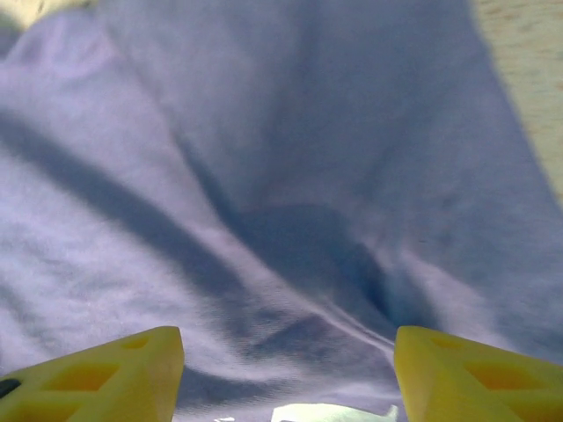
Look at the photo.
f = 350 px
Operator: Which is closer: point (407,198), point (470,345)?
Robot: point (470,345)
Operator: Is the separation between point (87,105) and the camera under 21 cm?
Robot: yes
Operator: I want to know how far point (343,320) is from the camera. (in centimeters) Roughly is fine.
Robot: 13 cm
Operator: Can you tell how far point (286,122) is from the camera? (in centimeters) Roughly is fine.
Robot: 13 cm
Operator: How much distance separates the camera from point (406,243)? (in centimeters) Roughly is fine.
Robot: 13 cm
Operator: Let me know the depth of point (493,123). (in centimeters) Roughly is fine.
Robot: 12 cm
